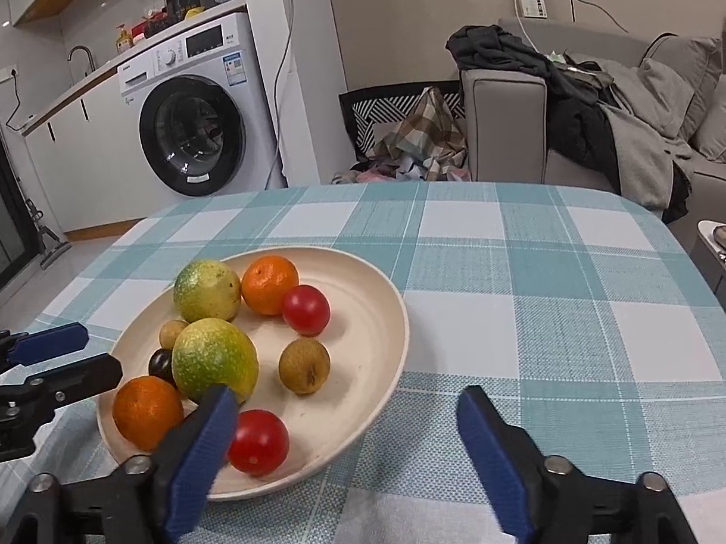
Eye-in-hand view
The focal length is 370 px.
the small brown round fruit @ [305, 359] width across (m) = 0.029
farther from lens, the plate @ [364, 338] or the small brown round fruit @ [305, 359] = plate
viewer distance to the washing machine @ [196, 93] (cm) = 101.1
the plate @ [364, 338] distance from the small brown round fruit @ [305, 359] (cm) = 4.8
